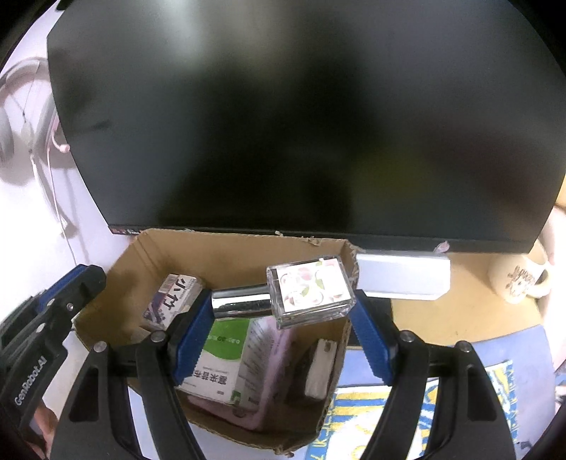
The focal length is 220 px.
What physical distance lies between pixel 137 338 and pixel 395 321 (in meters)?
0.303

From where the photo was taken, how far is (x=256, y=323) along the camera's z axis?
0.144 meters

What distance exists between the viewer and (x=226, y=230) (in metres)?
0.214

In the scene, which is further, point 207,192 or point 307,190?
point 207,192

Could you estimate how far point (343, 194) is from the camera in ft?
0.533

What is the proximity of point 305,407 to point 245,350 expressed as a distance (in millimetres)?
97

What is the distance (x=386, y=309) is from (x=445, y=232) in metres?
0.118

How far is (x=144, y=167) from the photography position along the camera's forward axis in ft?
0.586

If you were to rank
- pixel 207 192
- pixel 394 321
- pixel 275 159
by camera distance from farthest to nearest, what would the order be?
pixel 394 321, pixel 207 192, pixel 275 159

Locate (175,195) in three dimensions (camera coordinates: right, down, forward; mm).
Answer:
(-106, -40, 196)

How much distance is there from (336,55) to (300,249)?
0.155 metres

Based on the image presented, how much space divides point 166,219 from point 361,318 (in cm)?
22.1

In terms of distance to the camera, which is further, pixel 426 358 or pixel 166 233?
pixel 166 233

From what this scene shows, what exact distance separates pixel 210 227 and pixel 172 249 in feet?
0.212

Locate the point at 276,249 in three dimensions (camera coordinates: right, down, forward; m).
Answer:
(-0.005, 0.013, 0.197)

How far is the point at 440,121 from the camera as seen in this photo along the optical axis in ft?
0.340

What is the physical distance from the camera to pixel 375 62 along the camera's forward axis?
3.61 inches

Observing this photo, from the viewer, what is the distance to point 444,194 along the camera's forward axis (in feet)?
0.455

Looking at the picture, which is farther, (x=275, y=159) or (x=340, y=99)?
(x=275, y=159)

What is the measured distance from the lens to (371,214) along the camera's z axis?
169mm

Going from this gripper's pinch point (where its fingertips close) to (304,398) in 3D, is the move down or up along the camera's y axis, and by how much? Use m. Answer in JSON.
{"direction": "down", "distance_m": 0.074}

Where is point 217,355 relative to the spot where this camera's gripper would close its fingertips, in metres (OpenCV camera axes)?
(-0.041, 0.039, -0.012)

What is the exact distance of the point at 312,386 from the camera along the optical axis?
11.8cm

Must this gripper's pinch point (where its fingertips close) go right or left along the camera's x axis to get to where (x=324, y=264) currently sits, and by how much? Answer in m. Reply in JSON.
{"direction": "right", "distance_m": 0.022}

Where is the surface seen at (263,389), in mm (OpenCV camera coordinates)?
(-14, 117, 136)

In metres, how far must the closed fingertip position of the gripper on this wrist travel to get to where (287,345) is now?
0.073

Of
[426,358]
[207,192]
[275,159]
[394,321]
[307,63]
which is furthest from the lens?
[394,321]
